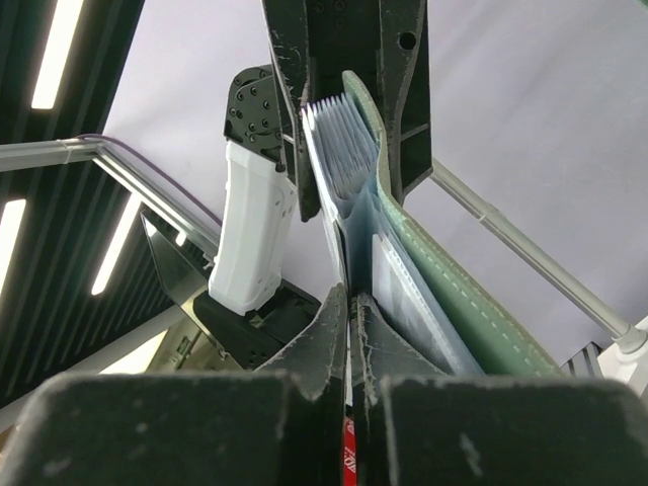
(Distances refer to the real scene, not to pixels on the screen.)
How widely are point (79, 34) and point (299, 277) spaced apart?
189.6cm

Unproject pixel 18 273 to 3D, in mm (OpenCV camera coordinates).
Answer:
(-1857, 189, 2785)

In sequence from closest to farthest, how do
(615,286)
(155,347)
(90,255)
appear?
(615,286) < (90,255) < (155,347)

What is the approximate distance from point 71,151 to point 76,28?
1547 mm

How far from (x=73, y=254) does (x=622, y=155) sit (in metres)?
3.305

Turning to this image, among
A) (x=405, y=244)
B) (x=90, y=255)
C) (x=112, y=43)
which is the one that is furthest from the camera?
(x=90, y=255)

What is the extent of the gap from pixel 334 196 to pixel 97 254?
3618 millimetres

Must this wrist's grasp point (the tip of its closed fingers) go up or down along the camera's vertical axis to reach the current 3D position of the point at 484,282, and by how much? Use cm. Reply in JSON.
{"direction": "down", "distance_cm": 4.7}

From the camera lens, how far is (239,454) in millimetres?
31

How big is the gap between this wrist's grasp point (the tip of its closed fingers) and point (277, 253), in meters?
0.293

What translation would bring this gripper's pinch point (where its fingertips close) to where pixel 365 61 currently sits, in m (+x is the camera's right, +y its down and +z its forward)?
(0.011, -0.104, 0.059)

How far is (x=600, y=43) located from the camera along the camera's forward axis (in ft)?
1.734

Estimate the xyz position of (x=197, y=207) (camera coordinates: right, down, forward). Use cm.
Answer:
(-23.9, -6.8, 85.3)

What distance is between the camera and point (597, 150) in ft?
1.855

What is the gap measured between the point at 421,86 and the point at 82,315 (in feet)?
13.489

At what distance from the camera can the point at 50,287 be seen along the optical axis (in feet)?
10.243

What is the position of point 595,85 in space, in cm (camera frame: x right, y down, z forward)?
(35.4, -20.5, 54.4)

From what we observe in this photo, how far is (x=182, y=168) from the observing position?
0.844m

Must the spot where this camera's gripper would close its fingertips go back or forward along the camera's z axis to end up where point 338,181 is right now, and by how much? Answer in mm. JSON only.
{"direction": "back", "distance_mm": 23}

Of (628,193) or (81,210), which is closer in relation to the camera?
(628,193)

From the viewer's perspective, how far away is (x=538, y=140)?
1.941ft

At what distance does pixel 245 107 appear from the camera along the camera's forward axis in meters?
0.327

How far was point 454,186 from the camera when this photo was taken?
51.2 centimetres

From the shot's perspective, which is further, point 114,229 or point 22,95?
point 114,229

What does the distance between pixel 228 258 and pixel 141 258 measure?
3811 millimetres

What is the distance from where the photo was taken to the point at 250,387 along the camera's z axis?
3.4 centimetres

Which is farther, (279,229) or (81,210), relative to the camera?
(81,210)
